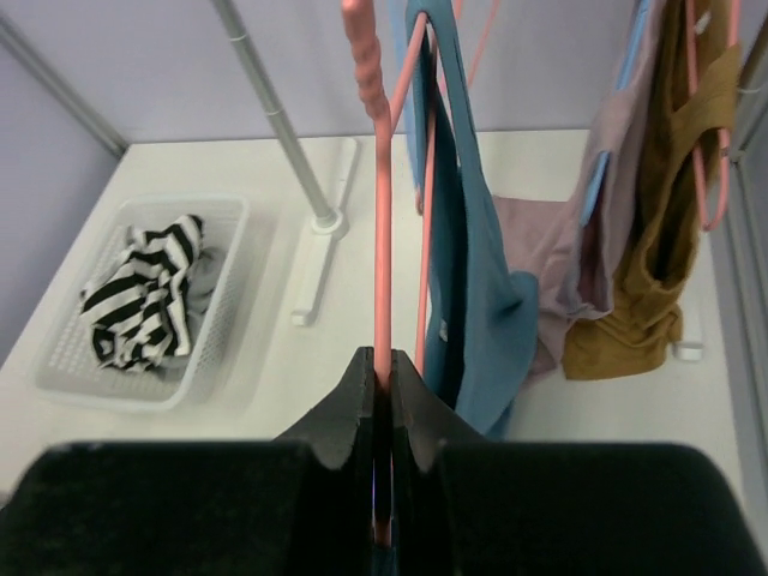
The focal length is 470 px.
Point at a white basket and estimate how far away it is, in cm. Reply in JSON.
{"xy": [67, 372], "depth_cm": 68.8}
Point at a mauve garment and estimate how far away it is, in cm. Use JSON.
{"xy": [571, 269], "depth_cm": 45.9}
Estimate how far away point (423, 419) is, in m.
0.09
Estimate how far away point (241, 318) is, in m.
0.74
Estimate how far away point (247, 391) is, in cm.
67.9
